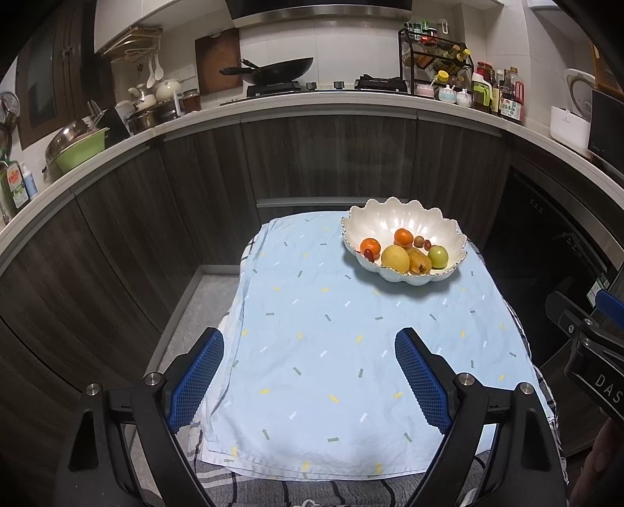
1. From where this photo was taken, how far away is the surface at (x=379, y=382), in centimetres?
Looks like 31.3cm.
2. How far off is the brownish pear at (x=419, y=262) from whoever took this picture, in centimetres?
It's 44.4cm away.
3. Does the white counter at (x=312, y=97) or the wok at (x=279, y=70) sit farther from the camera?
Probably the wok.
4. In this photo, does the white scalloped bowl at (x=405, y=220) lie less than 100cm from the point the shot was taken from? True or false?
true
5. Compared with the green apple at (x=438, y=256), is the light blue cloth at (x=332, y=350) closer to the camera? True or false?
true
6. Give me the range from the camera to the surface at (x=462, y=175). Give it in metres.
0.719m, roughly.
